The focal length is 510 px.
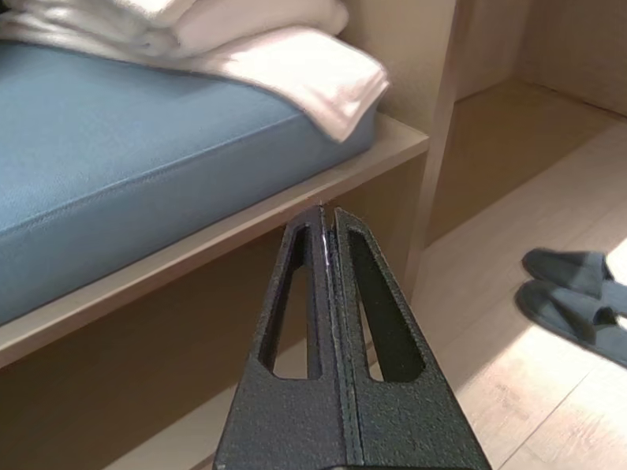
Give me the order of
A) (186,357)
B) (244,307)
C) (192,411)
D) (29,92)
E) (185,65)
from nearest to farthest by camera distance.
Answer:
(29,92) → (185,65) → (192,411) → (186,357) → (244,307)

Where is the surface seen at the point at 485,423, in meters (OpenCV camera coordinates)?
(0.272, 0.300, 0.821)

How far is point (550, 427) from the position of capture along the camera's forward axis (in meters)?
0.823

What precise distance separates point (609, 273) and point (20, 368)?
108.4 cm

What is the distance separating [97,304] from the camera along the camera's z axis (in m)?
0.423

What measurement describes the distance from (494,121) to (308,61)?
3.868ft

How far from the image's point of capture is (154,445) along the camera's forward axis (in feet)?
2.251

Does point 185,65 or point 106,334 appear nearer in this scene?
point 185,65

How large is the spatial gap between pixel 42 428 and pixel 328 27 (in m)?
0.675

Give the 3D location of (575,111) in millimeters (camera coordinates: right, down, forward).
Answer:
(809, -383, 1644)

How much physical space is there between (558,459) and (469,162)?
2.712 feet

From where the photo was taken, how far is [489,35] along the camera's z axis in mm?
1554

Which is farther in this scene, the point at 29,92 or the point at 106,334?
the point at 106,334

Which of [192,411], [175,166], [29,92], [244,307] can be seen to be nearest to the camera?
[175,166]

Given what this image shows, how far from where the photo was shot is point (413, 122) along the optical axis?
0.683 meters

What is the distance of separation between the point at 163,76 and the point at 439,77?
0.326m

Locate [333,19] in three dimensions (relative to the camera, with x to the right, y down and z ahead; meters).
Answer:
(0.024, -0.273, 0.656)

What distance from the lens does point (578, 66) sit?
5.573ft

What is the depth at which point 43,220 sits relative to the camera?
0.382 meters

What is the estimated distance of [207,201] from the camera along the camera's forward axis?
48.2 cm

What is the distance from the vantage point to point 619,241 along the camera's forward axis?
46.57 inches

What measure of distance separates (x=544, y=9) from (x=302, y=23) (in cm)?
137.6

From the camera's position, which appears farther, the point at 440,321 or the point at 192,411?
the point at 440,321
